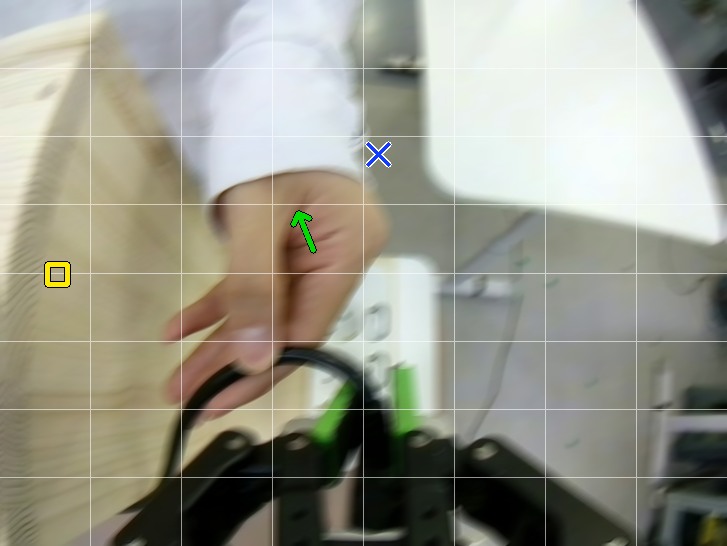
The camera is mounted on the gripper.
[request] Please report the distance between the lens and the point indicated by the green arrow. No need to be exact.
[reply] ~7 inches
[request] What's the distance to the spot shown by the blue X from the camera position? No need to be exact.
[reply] ~61 inches
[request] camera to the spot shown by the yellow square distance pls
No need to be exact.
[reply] ~5 inches
